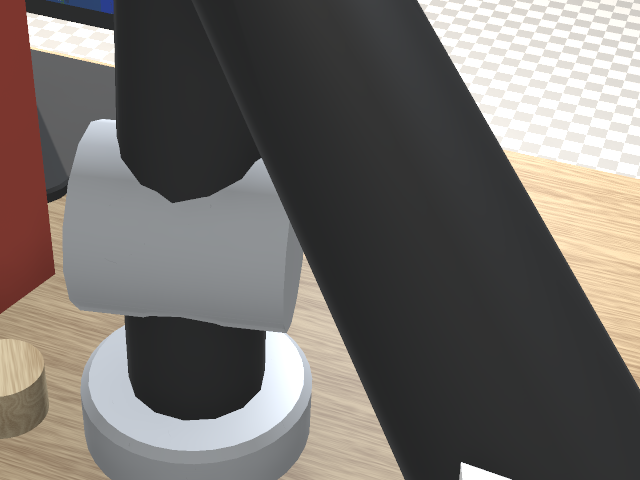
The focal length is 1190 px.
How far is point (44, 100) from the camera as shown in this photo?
81.4 centimetres

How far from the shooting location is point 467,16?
2675 mm

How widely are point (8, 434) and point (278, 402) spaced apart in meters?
0.13

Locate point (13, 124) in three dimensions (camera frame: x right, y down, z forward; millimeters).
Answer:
(-155, -58, 600)

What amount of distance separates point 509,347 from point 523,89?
218.2cm

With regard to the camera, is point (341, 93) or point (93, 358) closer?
point (341, 93)

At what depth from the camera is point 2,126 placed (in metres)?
0.59

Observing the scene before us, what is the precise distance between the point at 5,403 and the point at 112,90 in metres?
0.33

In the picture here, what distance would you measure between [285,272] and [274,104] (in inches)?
5.74

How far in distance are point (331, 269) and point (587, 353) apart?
72mm

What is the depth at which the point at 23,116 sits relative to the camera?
0.60 metres

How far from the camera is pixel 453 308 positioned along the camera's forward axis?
0.29 m

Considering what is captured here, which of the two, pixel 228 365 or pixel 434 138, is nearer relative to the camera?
pixel 434 138

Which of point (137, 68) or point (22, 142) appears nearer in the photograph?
point (137, 68)

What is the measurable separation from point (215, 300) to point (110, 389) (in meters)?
0.10

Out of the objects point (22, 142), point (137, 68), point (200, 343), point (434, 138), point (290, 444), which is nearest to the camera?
point (434, 138)

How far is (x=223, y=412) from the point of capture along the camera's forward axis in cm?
53.8

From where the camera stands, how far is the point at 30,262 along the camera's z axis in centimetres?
65.2

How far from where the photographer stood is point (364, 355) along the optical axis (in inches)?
12.09

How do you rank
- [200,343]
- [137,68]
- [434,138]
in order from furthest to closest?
[200,343] → [137,68] → [434,138]

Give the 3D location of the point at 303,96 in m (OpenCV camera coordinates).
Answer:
(-0.005, -0.040, 0.330)

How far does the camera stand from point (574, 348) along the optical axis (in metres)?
0.28

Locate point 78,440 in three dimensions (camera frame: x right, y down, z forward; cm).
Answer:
(-11.6, 9.6, 57.1)
